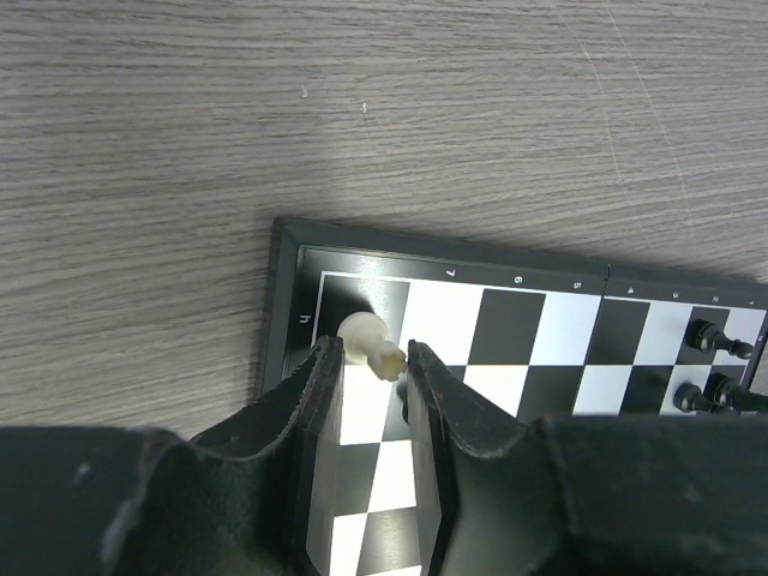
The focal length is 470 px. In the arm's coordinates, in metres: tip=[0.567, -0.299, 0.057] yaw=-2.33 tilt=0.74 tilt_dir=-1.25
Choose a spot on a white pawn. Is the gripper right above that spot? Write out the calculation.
White pawn: pixel (364, 333)
Going straight down, the gripper lands at: (374, 348)
Offset right in the picture ≈ -0.001 m
Offset up in the picture ≈ 0.002 m
Picture right, in the arm's axes = (cos(yaw), sin(yaw)) = (cos(-2.33), sin(-2.33)) = (-0.688, -0.725)
Picture up, in the arm's axes = (-sin(yaw), cos(yaw)) = (0.725, -0.688)
Move = offset right × picture right + offset up × picture up = -0.001 × (-0.688, -0.725) + 0.002 × (0.725, -0.688) = (0.002, -0.001) m
Goal = tip + move = (0.567, -0.299) + (0.002, -0.001) = (0.569, -0.300) m
Distance to move = √(0.002² + (-0.001)²) = 0.002 m
Lined up (within 0.02 m)? 0.002 < 0.02, so yes
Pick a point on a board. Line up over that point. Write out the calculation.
Board: pixel (550, 335)
Going straight down, the gripper lands at: (374, 348)
Offset right in the picture ≈ 0.087 m
Offset up in the picture ≈ -0.013 m (measured in the arm's xy plane; from this camera angle, the point appears above the landing spot)
Picture right, in the arm's axes = (cos(yaw), sin(yaw)) = (cos(-2.33), sin(-2.33)) = (-0.688, -0.725)
Picture up, in the arm's axes = (-sin(yaw), cos(yaw)) = (0.725, -0.688)
Move = offset right × picture right + offset up × picture up = 0.087 × (-0.688, -0.725) + (-0.013) × (0.725, -0.688) = (-0.069, -0.054) m
Goal = tip + move = (0.567, -0.299) + (-0.069, -0.054) = (0.498, -0.353) m
Distance to move = √((-0.069)² + (-0.054)²) = 0.088 m
Already lined up (within 0.02 m)? 0.088 ≥ 0.02, so no
